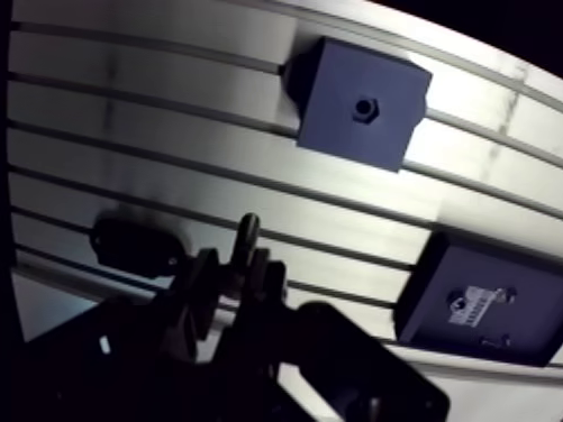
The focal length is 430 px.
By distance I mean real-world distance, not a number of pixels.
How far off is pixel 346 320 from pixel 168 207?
1.030 feet

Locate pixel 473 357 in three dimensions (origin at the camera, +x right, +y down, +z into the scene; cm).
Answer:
(21.4, 16.5, 42.9)

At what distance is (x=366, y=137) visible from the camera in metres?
0.283

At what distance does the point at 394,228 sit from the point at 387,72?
171mm

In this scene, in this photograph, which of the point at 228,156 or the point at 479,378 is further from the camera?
the point at 479,378

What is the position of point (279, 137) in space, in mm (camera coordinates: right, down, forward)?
(-2, -62, 360)

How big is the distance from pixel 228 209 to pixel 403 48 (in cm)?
20.9

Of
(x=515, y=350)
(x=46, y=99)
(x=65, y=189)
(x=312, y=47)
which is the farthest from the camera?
(x=515, y=350)

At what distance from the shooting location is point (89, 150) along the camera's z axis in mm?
379

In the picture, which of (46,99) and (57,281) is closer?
(46,99)

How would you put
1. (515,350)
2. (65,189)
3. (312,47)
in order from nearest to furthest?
1. (312,47)
2. (65,189)
3. (515,350)

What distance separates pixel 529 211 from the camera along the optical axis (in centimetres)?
37.1

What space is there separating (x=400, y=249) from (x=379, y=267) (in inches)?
1.12

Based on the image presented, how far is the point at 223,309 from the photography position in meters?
0.446

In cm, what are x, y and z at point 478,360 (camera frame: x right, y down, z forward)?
(23.8, 18.3, 46.3)

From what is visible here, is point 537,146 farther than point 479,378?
No

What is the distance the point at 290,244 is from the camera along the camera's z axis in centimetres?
41.0

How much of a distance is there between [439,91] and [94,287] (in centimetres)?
40.8

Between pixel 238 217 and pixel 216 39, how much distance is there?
0.161m

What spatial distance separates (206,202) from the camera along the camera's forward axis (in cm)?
39.4

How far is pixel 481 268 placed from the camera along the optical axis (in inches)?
15.67

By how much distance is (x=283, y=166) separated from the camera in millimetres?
373

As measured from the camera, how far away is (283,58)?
0.330 m
